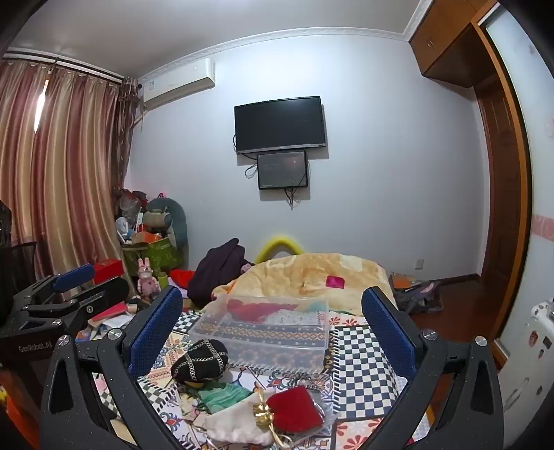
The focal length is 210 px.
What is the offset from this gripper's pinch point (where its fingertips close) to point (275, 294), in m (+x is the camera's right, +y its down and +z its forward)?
(0.023, 0.245, 0.783)

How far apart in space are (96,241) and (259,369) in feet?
6.265

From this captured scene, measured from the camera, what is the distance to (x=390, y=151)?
1499mm

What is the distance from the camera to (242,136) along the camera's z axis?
5.453 ft

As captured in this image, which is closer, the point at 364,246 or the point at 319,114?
the point at 319,114

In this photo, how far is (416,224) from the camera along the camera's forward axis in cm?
156.2

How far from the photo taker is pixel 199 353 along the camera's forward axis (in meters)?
0.314

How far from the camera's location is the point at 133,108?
1807 millimetres

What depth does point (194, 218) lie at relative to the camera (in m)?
1.962

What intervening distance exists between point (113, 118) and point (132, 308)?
199.4 centimetres

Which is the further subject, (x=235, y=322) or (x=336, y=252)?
(x=336, y=252)

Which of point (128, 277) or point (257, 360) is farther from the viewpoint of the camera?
point (128, 277)

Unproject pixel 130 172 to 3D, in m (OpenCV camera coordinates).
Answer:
(-1.614, -0.667, 2.034)

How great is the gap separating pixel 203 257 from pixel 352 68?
7.504ft

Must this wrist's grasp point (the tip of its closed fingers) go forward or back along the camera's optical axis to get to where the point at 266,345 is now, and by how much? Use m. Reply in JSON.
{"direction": "forward", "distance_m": 0.193}

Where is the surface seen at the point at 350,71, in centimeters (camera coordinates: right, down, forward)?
(71.2, -140.1, 141.2)

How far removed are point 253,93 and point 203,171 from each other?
0.853 metres

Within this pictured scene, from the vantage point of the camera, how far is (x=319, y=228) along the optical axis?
1752 millimetres

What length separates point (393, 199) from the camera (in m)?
1.573

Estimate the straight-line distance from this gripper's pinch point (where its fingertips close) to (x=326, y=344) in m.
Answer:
0.248

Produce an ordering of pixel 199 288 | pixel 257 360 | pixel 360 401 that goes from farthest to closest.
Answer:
1. pixel 199 288
2. pixel 257 360
3. pixel 360 401

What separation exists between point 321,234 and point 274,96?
1.268 meters

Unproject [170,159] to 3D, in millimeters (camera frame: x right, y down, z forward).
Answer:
(-1003, -712, 1907)

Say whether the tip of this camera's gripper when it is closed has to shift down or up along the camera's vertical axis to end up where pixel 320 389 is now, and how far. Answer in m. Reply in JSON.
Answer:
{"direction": "down", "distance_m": 0.235}

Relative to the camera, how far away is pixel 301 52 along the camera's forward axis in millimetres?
1459

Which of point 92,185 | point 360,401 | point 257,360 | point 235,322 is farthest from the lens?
point 92,185

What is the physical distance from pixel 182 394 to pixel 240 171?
1719 mm
